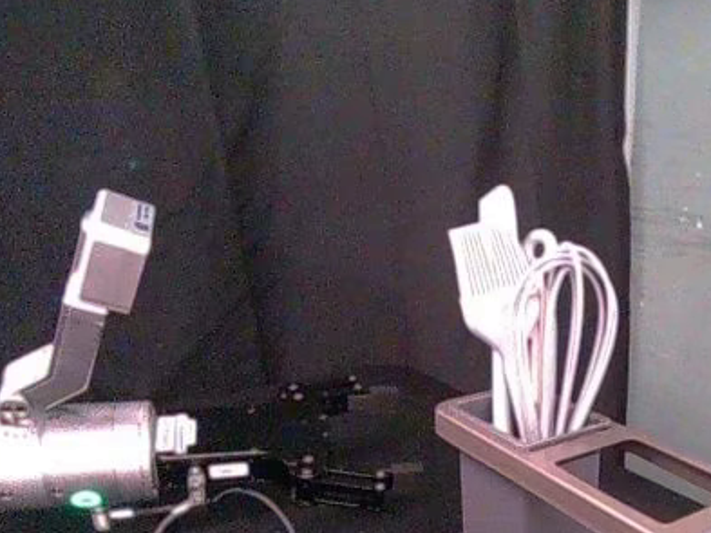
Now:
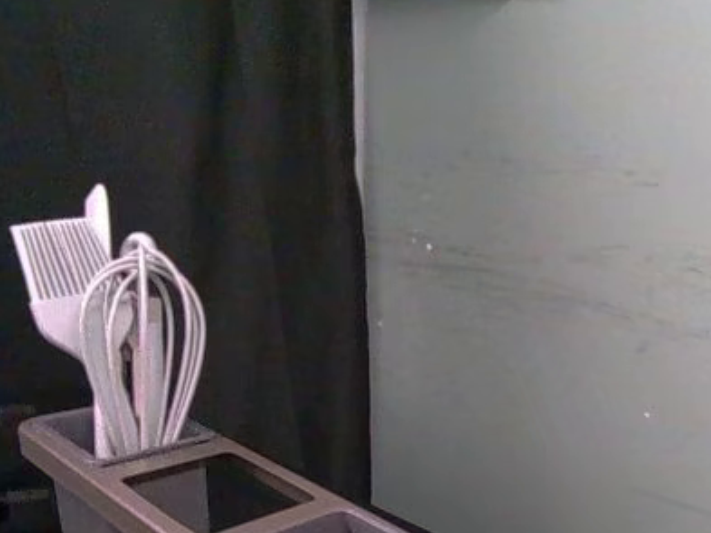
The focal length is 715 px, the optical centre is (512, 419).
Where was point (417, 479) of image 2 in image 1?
hidden
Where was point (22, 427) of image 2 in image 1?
[439, 409]
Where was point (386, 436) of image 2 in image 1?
[642, 416]
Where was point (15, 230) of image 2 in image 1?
[452, 234]
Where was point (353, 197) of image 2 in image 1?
[621, 179]
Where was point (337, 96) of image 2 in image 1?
[609, 78]
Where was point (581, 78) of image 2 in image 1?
out of view
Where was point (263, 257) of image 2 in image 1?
hidden
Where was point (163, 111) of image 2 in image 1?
[452, 108]
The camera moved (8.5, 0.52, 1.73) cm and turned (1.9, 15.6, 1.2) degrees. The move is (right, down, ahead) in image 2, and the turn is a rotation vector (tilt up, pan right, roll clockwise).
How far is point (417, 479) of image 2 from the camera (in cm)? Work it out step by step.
Match in image 1: hidden, so can't triangulate
Depth by eye ~ 101.1 cm
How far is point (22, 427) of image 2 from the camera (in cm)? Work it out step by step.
Match in image 1: (439, 409)
Lens distortion: small
Corrected for the turn = (439, 409) rotated by (-1.9, -15.6, -1.2) degrees = (231, 437)
Parallax in x = 231 - 22 = 209 px
Pixels from centre = 231 - 512 = -281 px
Depth = (focal length * move right - pixels from centre * move ahead) / parallax = (715 * 8.5 - (-281) * 1.73) / 209 = (6077.5 - (-486.13)) / 209 = 6563.63 / 209 = 31.4 cm
